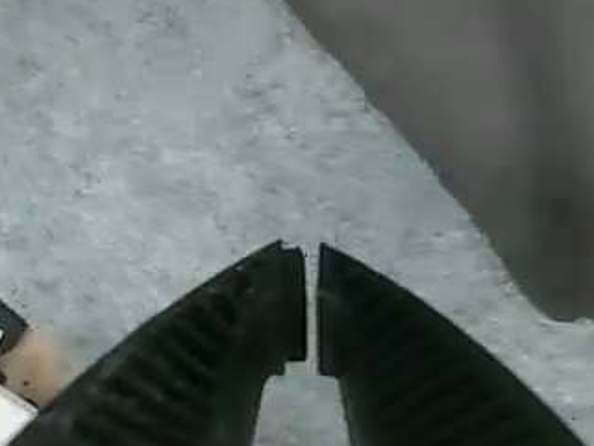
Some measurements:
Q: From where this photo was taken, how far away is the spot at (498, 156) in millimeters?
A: The depth is 180mm.
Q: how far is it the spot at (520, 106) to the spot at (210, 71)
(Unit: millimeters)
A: I'd say 67mm.
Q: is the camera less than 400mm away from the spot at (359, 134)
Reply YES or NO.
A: YES.
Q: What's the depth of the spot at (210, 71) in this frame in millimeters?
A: 183mm from the camera.
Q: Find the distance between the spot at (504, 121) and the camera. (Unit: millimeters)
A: Around 175mm.
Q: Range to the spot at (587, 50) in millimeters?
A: Looks like 161mm.
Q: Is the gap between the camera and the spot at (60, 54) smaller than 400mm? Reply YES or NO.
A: YES.
